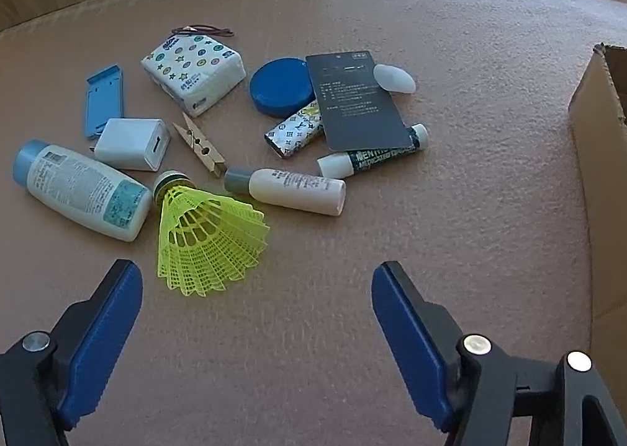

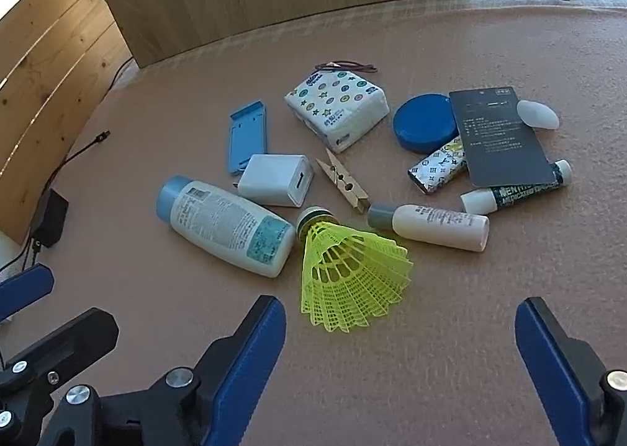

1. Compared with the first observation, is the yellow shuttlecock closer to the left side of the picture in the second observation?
No.
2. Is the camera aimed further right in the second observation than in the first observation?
No.
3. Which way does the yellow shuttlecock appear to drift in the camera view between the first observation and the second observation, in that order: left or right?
Right.
